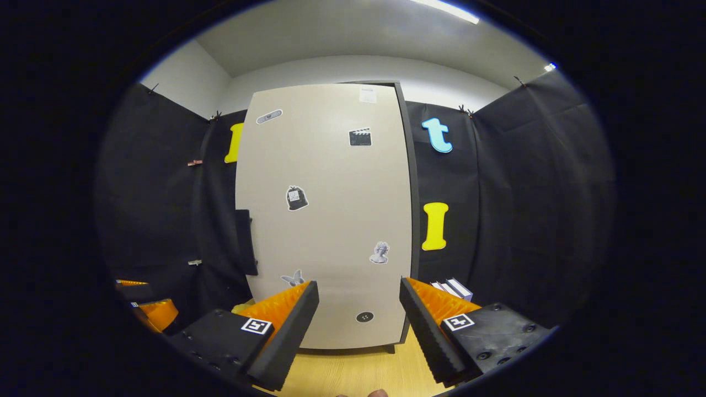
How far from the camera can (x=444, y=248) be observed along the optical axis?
0.874 m

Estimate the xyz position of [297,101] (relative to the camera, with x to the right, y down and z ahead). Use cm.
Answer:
(-12.6, -25.7, 32.2)

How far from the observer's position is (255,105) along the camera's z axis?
0.313 metres

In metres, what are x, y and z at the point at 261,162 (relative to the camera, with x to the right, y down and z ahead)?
(-0.184, -0.092, 0.311)

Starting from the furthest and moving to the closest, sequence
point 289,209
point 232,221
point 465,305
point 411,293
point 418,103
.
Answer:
point 418,103, point 232,221, point 289,209, point 411,293, point 465,305

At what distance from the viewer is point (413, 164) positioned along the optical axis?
1.141ft

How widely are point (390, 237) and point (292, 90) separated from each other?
43.7cm

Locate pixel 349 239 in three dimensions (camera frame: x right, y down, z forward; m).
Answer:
(-0.006, 0.077, 0.322)

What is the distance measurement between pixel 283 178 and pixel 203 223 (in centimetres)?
79.5

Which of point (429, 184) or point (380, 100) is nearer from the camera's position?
point (380, 100)

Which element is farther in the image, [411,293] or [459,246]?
[459,246]

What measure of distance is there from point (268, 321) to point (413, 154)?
15.10 inches

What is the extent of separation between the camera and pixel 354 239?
1.060 ft

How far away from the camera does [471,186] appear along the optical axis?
0.867m

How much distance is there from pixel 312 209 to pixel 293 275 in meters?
0.155

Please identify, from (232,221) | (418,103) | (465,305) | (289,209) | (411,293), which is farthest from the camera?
(418,103)

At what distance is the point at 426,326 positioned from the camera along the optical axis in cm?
7.0

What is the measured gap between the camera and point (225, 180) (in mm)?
780

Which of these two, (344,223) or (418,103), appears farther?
(418,103)

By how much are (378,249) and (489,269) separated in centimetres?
86.6

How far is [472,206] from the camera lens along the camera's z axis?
0.863 m

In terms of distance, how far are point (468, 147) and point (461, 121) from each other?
0.221 m

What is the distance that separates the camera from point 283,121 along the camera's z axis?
318 mm
